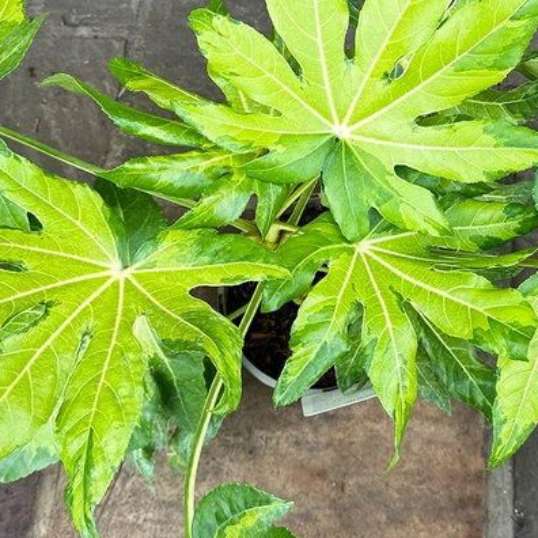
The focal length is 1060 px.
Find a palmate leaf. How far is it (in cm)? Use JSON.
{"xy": [372, 78], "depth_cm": 76.7}
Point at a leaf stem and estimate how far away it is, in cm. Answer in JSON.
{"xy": [216, 393], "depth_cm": 85.8}
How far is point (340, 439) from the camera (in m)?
1.151
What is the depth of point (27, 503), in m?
1.141
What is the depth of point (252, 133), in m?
0.764
